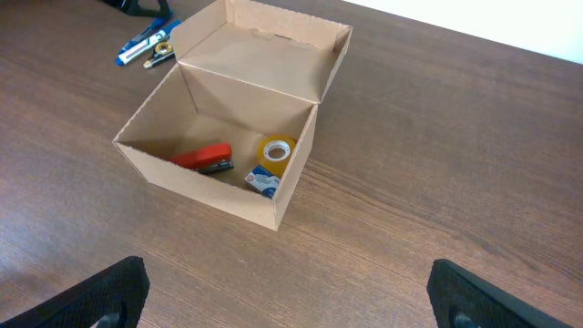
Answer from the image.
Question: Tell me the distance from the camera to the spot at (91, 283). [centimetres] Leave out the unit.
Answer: 7.2

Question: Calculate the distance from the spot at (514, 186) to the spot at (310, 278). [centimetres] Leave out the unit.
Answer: 31.4

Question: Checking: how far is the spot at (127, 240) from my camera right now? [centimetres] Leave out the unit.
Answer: 36.6

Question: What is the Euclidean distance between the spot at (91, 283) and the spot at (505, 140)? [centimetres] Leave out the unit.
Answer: 53.7

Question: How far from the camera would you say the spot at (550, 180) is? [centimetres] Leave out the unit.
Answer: 41.4

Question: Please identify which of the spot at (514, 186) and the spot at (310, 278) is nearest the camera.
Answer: spot at (310, 278)

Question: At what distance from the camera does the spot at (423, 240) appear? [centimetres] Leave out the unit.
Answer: 37.0

